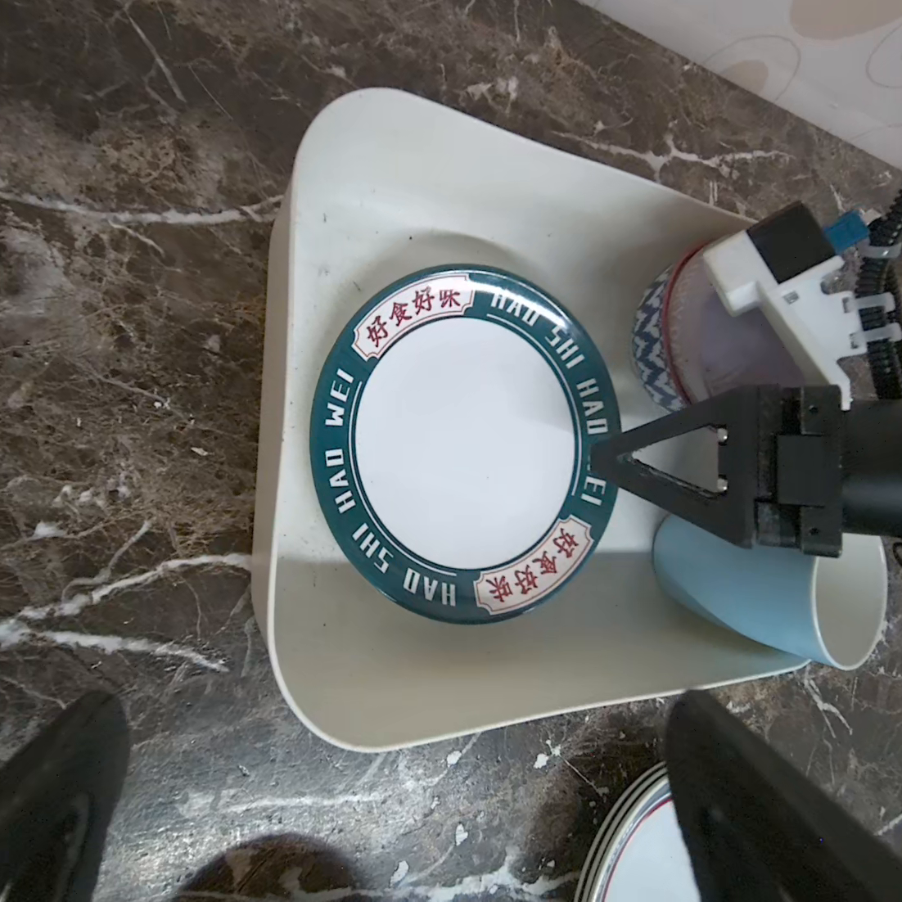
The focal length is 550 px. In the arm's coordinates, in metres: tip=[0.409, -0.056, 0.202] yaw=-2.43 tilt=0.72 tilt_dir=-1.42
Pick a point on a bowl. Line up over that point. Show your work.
Bowl: pixel (658, 346)
Spot straight below the gripper: (222, 573)
Gap right in the picture ≈ 0.238 m
Gap up in the picture ≈ 0.114 m
Picture right, in the arm's axes = (cos(yaw), sin(yaw)) = (cos(-2.43), sin(-2.43)) = (-0.757, -0.653)
Picture up, in the arm's axes = (-sin(yaw), cos(yaw)) = (0.653, -0.757)
Move = gap right * picture right + gap up * picture up = 0.238 * (-0.757, -0.653) + 0.114 * (0.653, -0.757) = (-0.106, -0.242) m
New position = tip + move = (0.409, -0.056) + (-0.106, -0.242) = (0.303, -0.298) m
Distance to move = sqrt((-0.106)^2 + (-0.242)^2) = 0.264 m
Lined up to begin with (within 0.02 m)? 0.264 >= 0.02, so no
